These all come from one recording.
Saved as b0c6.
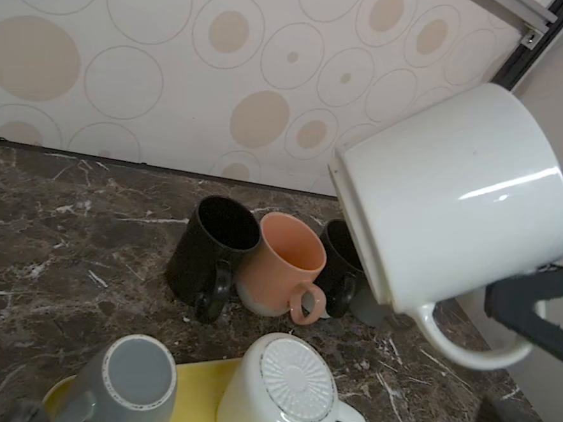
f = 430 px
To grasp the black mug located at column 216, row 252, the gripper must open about 71 mm.
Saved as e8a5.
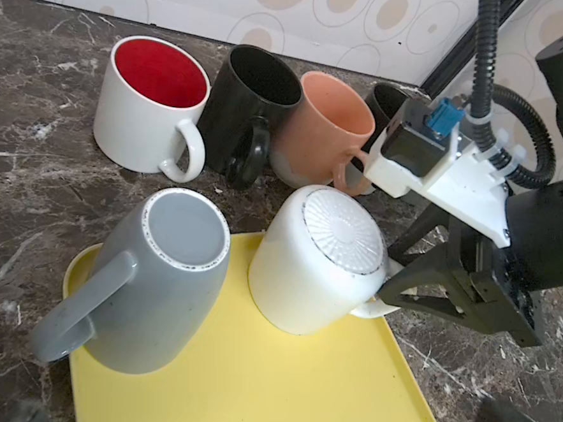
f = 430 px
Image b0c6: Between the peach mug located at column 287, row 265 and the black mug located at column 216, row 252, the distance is 82 mm.
